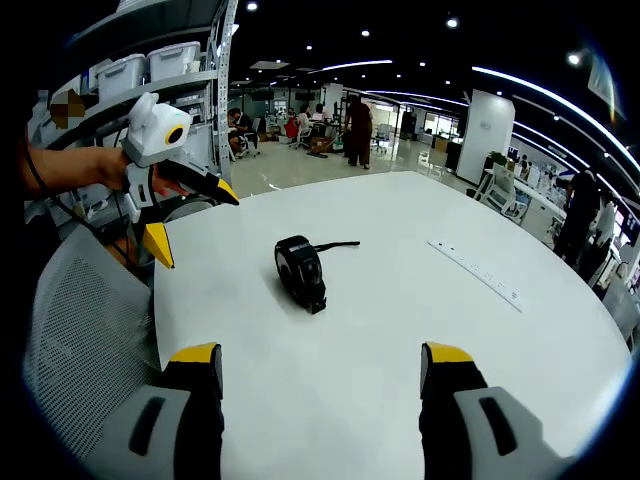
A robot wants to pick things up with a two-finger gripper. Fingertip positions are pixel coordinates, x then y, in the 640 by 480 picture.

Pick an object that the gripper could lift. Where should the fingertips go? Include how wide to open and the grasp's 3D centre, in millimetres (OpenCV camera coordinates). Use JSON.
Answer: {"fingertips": [[273, 270], [328, 262]], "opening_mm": 80, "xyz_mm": [-32, 28, 293]}

